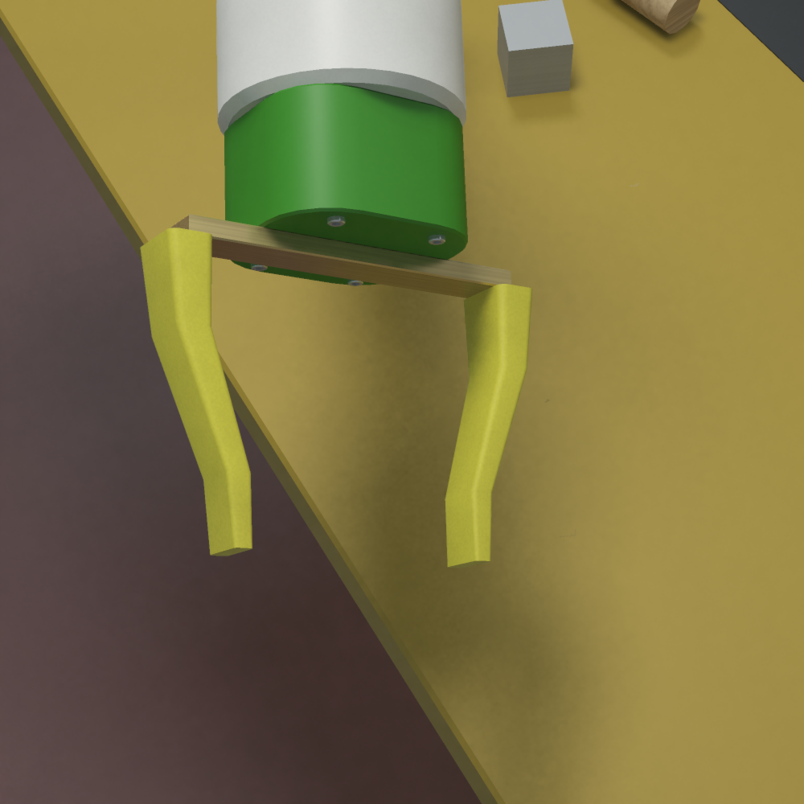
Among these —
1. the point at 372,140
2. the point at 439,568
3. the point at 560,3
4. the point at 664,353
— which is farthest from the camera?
the point at 560,3

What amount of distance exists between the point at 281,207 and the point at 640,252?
29.7 centimetres

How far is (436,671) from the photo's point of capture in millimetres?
603

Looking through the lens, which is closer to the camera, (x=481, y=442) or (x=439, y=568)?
(x=481, y=442)

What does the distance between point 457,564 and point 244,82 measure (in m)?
0.153

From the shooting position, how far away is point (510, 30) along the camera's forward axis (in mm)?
745

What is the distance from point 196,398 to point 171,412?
1248mm

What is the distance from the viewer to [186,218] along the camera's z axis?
44.2 cm

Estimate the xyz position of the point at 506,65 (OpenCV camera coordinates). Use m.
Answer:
(0.048, -0.157, 0.752)

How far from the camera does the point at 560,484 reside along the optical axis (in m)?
0.646

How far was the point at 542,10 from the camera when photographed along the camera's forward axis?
75.1cm

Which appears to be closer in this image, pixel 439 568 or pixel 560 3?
pixel 439 568

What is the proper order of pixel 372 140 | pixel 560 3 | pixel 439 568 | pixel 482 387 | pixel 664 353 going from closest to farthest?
pixel 372 140
pixel 482 387
pixel 439 568
pixel 664 353
pixel 560 3

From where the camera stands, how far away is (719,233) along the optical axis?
714 mm

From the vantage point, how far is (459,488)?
48.2 cm

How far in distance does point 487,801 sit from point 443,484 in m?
0.127

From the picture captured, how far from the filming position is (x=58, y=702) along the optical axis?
1495mm

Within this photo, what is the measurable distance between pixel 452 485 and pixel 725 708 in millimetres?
172

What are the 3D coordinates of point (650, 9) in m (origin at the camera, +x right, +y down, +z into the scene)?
(0.119, -0.187, 0.771)

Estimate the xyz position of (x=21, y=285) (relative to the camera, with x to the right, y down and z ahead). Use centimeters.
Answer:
(-41.5, -12.7, 176.4)

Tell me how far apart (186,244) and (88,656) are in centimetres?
114.5

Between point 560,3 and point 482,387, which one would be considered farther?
point 560,3

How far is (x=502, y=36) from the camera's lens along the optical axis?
75.4 cm
